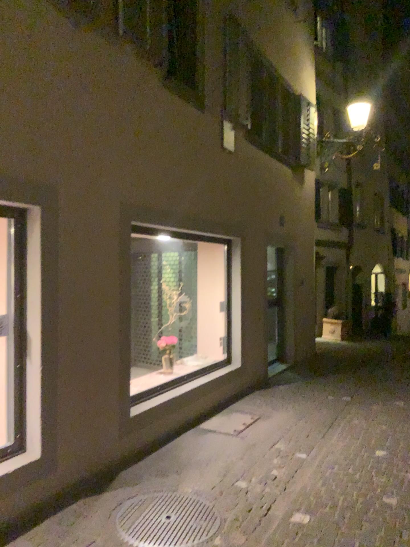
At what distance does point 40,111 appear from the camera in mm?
3096

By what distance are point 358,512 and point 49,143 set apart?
328 cm

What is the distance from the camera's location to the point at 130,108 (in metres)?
3.99

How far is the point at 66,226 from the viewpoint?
3.33 m

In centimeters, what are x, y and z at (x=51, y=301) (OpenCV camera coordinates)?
(-106, 23, 317)

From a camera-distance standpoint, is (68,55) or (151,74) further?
(151,74)

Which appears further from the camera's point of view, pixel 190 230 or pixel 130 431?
pixel 190 230

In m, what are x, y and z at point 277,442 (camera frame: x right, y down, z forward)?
(0.70, 1.67, 4.39)

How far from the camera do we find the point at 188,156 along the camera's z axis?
489 cm

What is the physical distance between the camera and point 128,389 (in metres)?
4.09

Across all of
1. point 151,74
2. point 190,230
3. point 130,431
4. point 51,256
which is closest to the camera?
point 51,256

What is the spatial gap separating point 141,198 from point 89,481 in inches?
92.7

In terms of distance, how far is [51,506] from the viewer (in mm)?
3100

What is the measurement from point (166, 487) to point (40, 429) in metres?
1.06

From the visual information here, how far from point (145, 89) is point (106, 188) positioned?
3.71 ft

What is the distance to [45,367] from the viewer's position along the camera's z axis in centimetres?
311

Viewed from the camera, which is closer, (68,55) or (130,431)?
(68,55)

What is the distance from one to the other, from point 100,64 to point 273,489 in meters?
3.54

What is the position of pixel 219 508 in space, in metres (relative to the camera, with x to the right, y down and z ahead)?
(0.11, 1.65, 3.14)

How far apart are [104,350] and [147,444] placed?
112 cm

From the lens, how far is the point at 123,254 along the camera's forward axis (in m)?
3.84

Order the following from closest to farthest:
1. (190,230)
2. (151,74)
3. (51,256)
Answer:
(51,256) → (151,74) → (190,230)

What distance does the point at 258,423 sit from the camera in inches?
195
